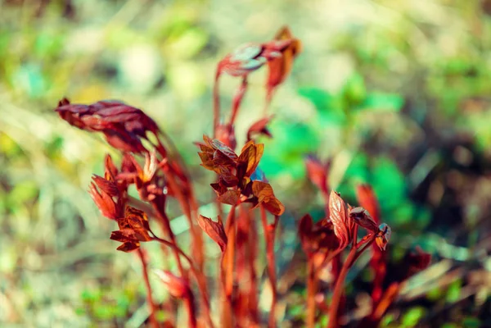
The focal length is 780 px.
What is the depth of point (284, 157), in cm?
68.7
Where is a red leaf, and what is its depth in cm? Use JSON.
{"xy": [284, 60], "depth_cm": 50.7}
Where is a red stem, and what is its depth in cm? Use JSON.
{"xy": [216, 103], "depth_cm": 50.2}
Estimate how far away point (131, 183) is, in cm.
46.8
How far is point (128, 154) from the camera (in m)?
0.469
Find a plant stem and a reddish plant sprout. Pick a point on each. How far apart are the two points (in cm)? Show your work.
Plant stem: at (238, 99), depth ≈ 49.7 cm
Reddish plant sprout: at (376, 252), depth ≈ 50.8 cm
Difference across the image ≈ 13.3 cm
Depth difference = 50.8 − 49.7 = 1.1 cm
Total distance = √(difference across the image² + depth difference²) = √(13.3² + 1.1²) = 13.3 cm
